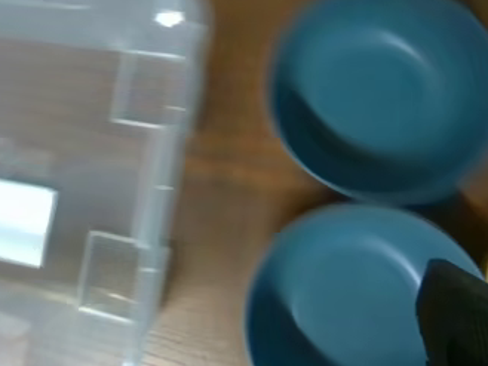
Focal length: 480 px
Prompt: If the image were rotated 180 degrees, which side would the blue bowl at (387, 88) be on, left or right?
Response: Left

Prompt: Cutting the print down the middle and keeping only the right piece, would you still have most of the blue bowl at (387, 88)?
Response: Yes

